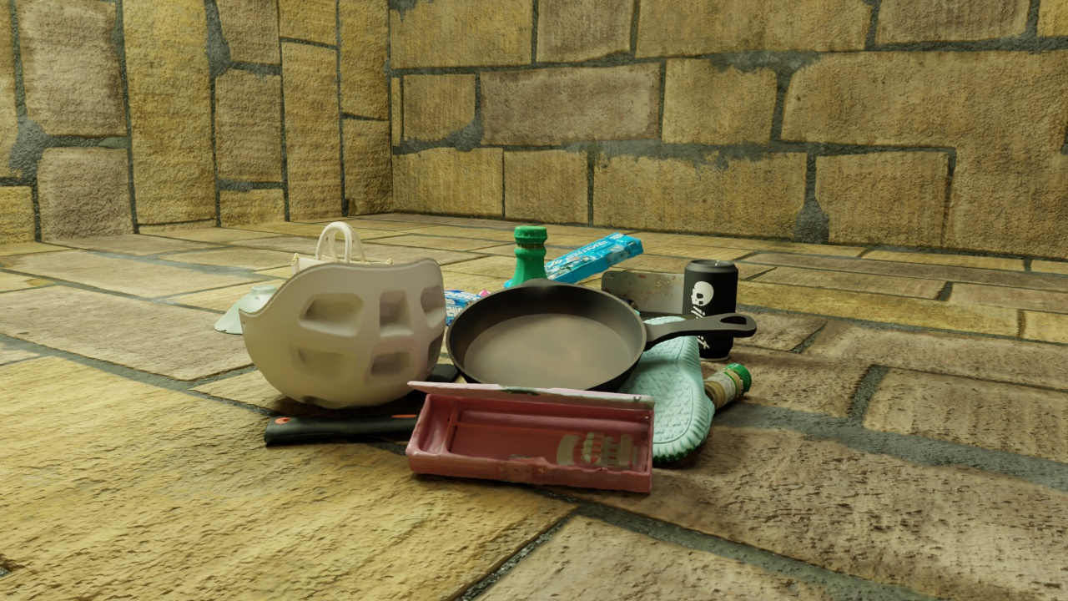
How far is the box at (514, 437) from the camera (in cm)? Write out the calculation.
Edges: (415, 426), (653, 445)
Physical size ≈ 22.5 cm
Apparent size = √((653 - 415)² + (445 - 426)²) = 239 px
Focal length ≈ 770 px
Depth = focal length × physical size / apparent size = 770 × 22.5 / 239 = 72.5 cm
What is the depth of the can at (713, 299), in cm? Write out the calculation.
Edges: (713, 259), (707, 361)
Physical size ≈ 15.6 cm
Apparent size = √((713 - 707)² + (361 - 259)²) = 102 px
Depth = focal length × physical size / apparent size = 770 × 15.6 / 102 = 117.8 cm
